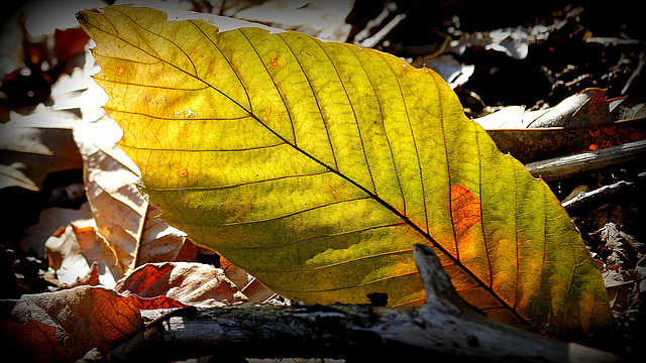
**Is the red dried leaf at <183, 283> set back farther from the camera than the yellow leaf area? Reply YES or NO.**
YES

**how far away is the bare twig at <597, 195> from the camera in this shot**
8.9 centimeters

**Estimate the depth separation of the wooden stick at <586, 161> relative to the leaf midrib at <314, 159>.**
2.4 centimeters

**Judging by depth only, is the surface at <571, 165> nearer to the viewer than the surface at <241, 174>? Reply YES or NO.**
NO

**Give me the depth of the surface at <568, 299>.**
6.8 centimeters

